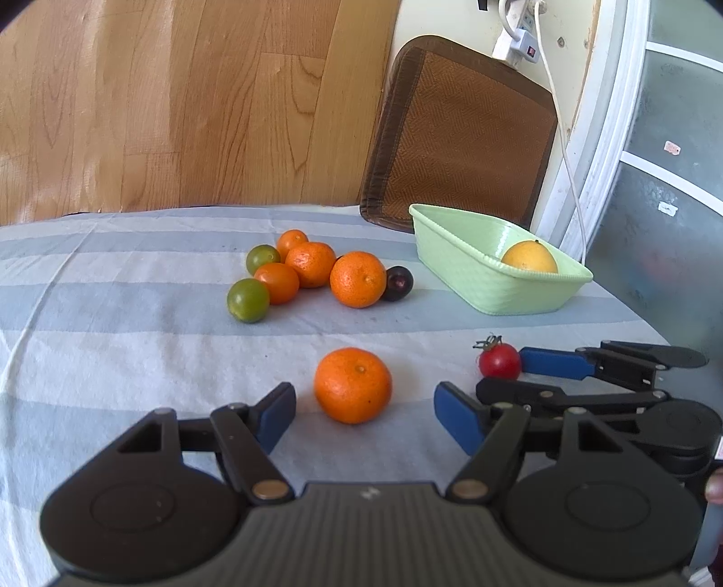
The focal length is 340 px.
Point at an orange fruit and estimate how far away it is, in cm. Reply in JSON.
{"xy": [352, 382], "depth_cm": 15.1}
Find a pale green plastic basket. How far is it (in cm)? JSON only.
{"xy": [463, 247], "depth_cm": 26.9}
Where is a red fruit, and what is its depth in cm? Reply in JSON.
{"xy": [500, 359], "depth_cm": 19.7}
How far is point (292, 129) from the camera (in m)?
0.41
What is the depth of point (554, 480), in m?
0.06
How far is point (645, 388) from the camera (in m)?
0.15
